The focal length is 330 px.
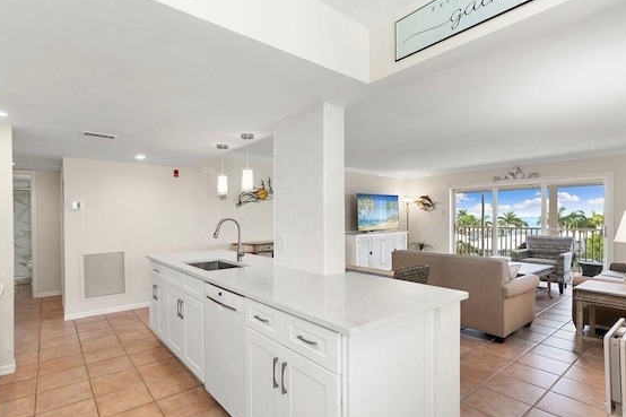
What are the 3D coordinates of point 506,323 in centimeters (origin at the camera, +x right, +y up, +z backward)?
(195, -117, -336)

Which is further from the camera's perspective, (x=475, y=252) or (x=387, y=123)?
(x=475, y=252)

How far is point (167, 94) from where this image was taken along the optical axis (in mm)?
2240

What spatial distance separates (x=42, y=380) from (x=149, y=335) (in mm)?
1104

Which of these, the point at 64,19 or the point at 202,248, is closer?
the point at 64,19

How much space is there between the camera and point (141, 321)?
161 inches

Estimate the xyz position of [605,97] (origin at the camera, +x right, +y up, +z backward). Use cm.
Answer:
(264, 100, -312)

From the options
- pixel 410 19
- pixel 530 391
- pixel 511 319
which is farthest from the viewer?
pixel 511 319

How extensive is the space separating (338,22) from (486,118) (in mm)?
2463

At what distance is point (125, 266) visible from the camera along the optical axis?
4.62 metres

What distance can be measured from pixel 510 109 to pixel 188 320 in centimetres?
362

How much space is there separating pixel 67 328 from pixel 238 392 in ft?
10.6

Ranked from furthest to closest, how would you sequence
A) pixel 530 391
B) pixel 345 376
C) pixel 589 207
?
pixel 589 207
pixel 530 391
pixel 345 376

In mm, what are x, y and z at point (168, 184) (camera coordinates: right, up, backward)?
(-2293, 372, -5056)

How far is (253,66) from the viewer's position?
6.02ft

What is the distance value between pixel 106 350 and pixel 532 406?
3.72 meters

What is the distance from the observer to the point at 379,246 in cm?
752

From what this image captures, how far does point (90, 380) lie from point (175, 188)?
10.2 ft

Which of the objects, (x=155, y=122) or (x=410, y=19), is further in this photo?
(x=155, y=122)

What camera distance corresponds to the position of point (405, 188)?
9027 millimetres

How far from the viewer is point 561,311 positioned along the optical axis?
451 cm

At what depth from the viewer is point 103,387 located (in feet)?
8.12

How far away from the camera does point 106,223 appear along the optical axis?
14.7ft
